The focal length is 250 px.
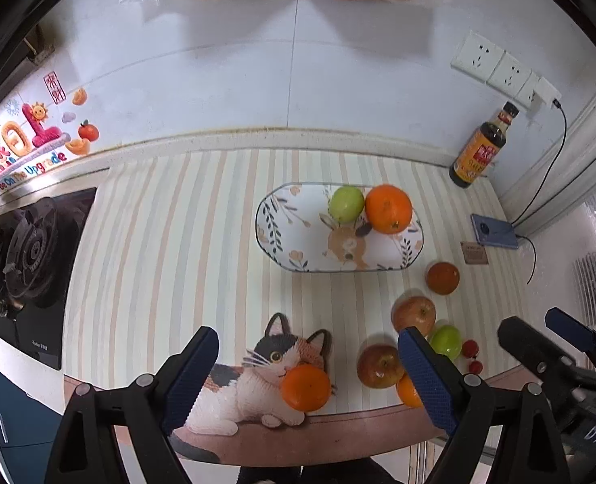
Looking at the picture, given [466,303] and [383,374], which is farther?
[466,303]

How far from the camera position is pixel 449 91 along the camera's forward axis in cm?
33.3

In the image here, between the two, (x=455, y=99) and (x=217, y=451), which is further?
(x=455, y=99)

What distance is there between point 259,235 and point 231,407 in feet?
0.823

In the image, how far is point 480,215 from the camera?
45.7 cm

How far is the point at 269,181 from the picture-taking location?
1.446 feet

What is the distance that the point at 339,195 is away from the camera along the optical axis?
0.368 m

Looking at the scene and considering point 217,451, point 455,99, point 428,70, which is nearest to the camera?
point 217,451

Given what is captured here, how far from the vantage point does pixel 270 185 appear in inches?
17.20

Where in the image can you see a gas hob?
(30,259)

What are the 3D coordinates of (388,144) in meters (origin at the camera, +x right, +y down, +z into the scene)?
(0.187, -0.208, 0.469)

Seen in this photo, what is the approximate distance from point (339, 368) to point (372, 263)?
16.3 centimetres

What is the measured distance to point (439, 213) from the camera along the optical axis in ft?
1.453

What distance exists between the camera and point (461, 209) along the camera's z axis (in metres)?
0.455

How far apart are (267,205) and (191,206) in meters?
0.141

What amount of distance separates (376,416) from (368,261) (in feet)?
0.782

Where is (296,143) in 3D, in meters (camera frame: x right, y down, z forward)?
(-0.004, -0.197, 0.470)

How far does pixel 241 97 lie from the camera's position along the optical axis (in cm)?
37.4
